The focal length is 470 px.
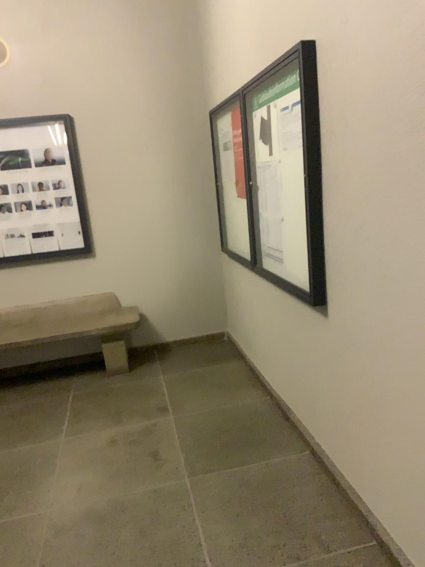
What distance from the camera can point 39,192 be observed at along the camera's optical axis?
154 inches

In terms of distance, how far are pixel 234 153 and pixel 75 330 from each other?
1834mm

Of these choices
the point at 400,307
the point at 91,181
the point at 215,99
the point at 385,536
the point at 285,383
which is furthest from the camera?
the point at 91,181

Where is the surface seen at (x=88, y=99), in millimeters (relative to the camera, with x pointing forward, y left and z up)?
(3846, 1002, 1445)

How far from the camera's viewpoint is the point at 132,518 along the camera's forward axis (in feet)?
7.15

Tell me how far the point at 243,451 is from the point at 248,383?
0.91 metres

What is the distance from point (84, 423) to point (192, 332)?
5.06 feet

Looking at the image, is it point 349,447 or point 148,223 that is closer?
point 349,447

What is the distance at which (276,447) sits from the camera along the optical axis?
262cm

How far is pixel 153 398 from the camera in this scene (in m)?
3.37

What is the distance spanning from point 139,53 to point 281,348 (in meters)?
2.66

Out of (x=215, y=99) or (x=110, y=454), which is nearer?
(x=110, y=454)

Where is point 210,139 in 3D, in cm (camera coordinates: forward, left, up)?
(388, 1, 113)

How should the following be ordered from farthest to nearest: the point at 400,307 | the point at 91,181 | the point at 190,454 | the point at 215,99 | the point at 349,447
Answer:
1. the point at 91,181
2. the point at 215,99
3. the point at 190,454
4. the point at 349,447
5. the point at 400,307

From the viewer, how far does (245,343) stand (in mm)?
3762

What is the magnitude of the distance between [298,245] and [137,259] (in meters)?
2.10

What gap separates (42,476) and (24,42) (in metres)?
3.17

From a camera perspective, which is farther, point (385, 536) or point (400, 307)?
point (385, 536)

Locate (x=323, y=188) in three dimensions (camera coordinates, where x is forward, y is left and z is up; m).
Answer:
(2.03, -0.48, 0.38)

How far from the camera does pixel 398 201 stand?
149cm

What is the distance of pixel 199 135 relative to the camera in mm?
4086

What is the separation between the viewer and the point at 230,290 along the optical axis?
13.6 ft

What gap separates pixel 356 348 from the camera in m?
1.93
